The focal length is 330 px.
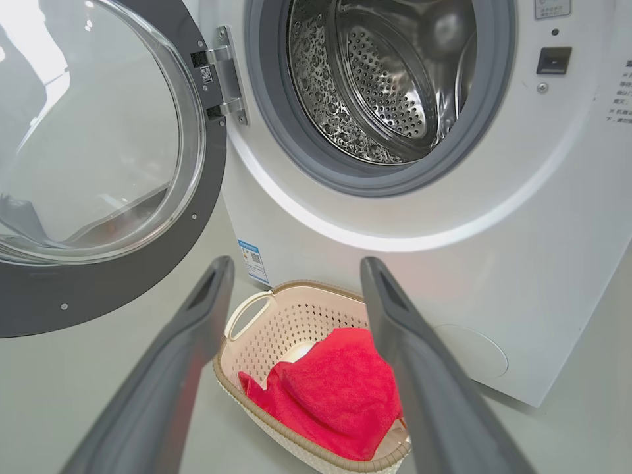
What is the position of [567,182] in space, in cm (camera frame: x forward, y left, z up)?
(31.2, -22.6, 4.9)

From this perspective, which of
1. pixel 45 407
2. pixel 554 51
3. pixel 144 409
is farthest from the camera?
pixel 45 407

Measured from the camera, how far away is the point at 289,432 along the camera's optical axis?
0.36 m

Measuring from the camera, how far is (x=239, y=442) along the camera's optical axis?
1.509 ft

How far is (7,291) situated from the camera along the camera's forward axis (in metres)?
0.25

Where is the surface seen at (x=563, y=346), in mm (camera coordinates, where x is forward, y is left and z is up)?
(393, -294, -130)

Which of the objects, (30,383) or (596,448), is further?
(30,383)

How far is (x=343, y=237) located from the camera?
0.51m

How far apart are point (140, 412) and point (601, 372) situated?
0.69 metres

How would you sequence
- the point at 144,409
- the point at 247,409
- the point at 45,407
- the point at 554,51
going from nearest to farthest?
the point at 144,409 → the point at 554,51 → the point at 247,409 → the point at 45,407

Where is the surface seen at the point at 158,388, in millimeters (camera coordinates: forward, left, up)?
(65, 35, -34)

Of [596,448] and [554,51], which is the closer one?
[554,51]

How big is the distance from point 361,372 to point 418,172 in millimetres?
276

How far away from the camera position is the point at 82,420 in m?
0.50

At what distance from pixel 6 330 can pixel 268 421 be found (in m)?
0.29

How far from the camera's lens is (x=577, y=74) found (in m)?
0.28

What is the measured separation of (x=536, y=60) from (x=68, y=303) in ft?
1.62

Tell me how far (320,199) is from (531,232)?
0.28 m

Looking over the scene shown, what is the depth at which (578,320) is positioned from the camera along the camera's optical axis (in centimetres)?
36.8

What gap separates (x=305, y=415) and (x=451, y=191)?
1.140 ft

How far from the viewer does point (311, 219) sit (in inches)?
21.12

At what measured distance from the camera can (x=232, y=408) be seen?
510 millimetres

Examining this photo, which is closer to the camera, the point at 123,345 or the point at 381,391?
the point at 381,391
